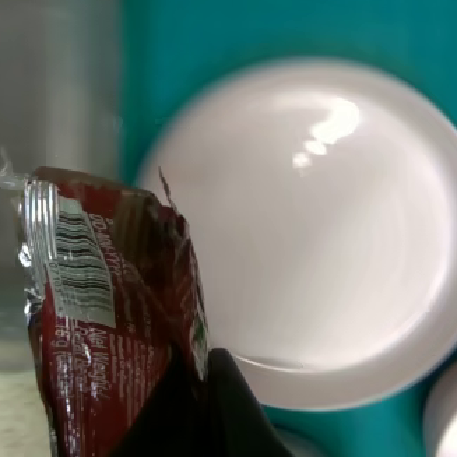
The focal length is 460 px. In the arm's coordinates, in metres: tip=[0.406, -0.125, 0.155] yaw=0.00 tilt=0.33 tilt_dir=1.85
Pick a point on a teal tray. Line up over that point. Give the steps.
Teal tray: pixel (225, 10)
Where the gripper would land: (230, 227)
Error right in the image ~ -0.004 m
Error up in the image ~ 0.119 m
Image right, in the arm's axes = (cos(yaw), sin(yaw)) = (cos(0.00), sin(0.00)) = (1.000, 0.000)
Image up, in the arm's axes = (-sin(yaw), cos(yaw)) = (0.000, 1.000)
Move = error right * image right + error up * image up = -0.004 * (1.000, 0.000) + 0.119 * (0.000, 1.000) = (-0.004, 0.119) m
Target = tip + move = (0.406, -0.125) + (-0.004, 0.119) = (0.402, -0.006) m
Distance to move = sqrt((-0.004)**2 + 0.119**2) = 0.119 m
Lined up before the move (within 0.02 m)? 0.119 >= 0.02, so no
